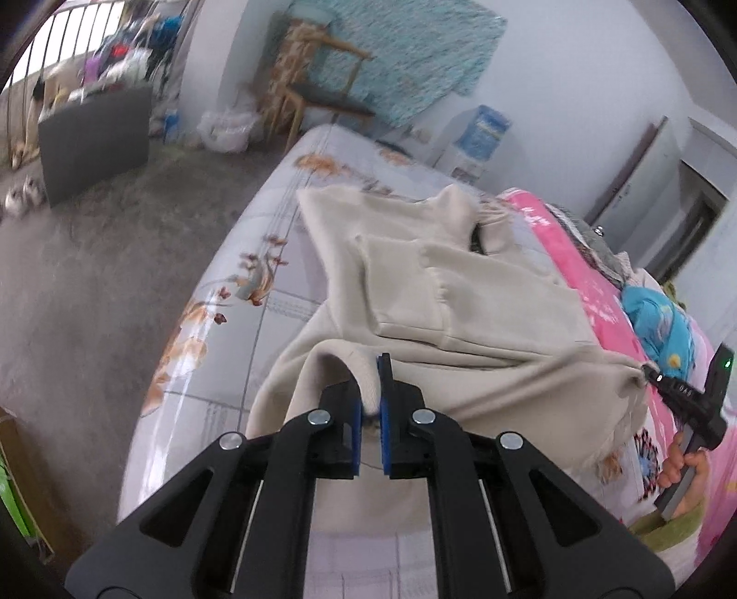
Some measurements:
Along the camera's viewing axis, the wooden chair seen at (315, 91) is 1.168 meters out.
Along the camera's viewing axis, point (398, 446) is 0.069 meters out.
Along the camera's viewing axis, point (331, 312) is 0.201 meters out.
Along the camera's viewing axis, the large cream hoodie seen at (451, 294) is 0.263 meters out.
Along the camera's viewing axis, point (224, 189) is 1.027 meters out.
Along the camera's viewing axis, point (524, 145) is 1.716 meters out.
